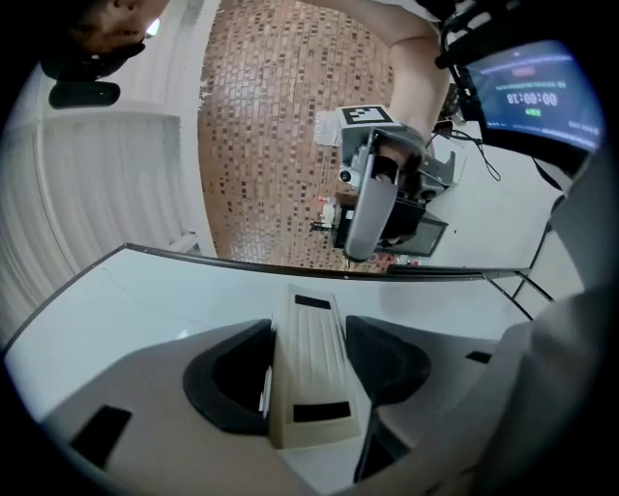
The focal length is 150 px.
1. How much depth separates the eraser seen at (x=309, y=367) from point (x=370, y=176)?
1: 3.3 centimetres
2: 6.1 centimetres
2
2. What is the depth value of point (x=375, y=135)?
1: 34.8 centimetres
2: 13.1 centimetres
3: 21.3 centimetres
2
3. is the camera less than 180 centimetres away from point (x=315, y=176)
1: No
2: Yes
2
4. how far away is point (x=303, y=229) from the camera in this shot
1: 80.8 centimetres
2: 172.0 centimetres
2
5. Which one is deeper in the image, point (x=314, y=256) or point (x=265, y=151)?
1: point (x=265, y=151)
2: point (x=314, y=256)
2
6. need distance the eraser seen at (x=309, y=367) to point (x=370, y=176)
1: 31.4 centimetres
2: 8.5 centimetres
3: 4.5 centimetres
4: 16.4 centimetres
4
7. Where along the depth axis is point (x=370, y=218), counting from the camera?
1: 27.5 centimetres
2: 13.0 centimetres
2
